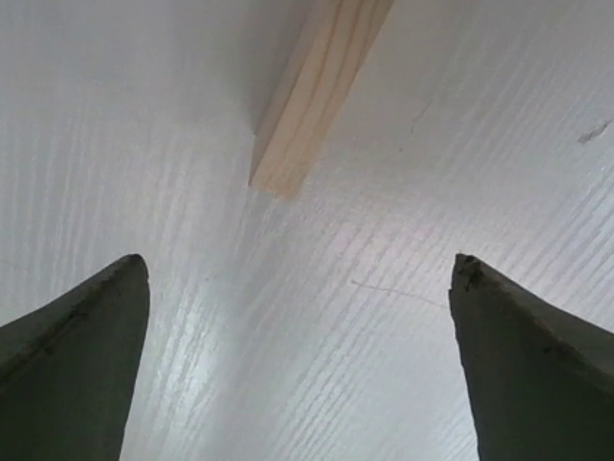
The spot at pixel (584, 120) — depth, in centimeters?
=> Around 16.2 cm.
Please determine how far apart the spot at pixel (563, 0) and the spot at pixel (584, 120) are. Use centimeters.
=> Around 3.4 cm.
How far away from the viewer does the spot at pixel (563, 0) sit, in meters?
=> Around 0.142 m.
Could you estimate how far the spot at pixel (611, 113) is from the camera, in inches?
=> Around 6.3 in.
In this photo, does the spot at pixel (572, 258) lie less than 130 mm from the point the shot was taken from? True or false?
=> False.
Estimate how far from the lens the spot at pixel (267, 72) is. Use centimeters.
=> Around 15.4 cm.
